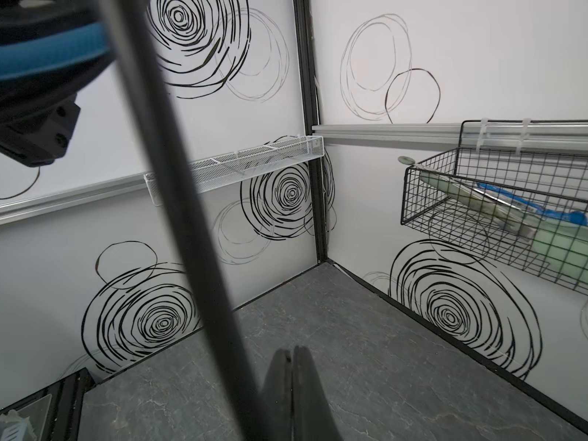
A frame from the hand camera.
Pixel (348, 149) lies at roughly 71.1 centimetres from the camera.
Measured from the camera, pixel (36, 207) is 46.0 centimetres away.
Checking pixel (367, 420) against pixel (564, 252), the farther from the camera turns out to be pixel (367, 420).
